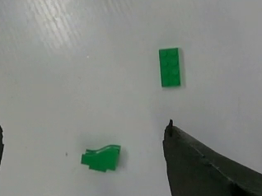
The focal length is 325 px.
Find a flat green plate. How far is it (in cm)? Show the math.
Position in the image: (170, 67)
Edge pixels: (169, 48), (171, 87)
Span in pixels = √((171 − 169)² + (87 − 48)²) = 39 px
Actual span ≈ 3.3 cm
Depth = focal length × actual span ÷ span in pixels = 325 × 3.3 ÷ 39 = 27.5 cm
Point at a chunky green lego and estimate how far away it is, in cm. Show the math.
Position in the image: (101, 158)
Edge pixels: (81, 158), (119, 158)
Span in pixels = 119 − 81 = 38 px
Actual span ≈ 3.4 cm
Depth = focal length × actual span ÷ span in pixels = 325 × 3.4 ÷ 38 = 29.1 cm
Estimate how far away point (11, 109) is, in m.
0.32
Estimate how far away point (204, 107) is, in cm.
27.3
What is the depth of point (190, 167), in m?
0.11
